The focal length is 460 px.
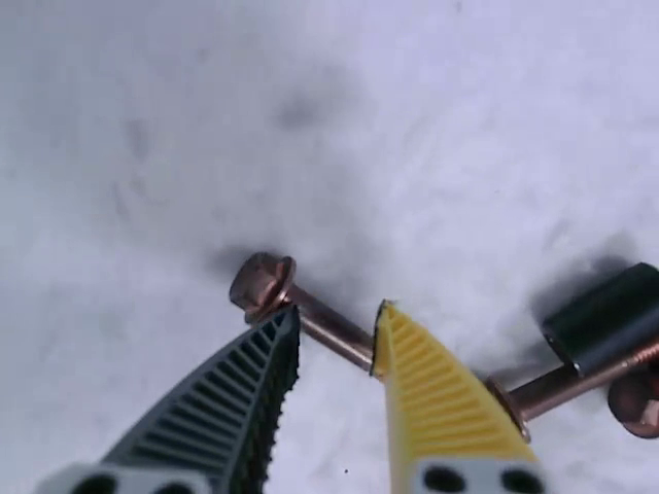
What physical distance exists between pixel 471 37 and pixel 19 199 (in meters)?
0.118

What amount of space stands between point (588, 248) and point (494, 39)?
6.5 cm

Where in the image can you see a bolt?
(269, 283)

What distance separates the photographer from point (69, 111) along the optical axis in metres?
0.110

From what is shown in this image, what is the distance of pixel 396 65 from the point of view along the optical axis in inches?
4.42

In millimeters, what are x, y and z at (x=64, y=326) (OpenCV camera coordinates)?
(-73, 22, 129)

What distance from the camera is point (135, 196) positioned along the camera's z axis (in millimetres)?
118

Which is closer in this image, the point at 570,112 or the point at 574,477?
the point at 570,112

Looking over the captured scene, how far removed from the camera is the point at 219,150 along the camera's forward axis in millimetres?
116

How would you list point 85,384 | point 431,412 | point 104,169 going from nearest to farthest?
point 431,412 < point 104,169 < point 85,384

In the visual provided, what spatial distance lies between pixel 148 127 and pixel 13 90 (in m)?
0.031

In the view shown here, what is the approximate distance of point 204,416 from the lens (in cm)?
8.7

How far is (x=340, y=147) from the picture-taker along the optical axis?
11.8 cm

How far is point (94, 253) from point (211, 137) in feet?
0.145

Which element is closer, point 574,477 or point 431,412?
point 431,412

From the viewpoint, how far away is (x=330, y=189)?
121 millimetres

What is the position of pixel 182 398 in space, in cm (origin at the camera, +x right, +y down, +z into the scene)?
(-2.9, 3.0, 9.1)

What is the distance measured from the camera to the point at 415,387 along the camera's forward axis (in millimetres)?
98
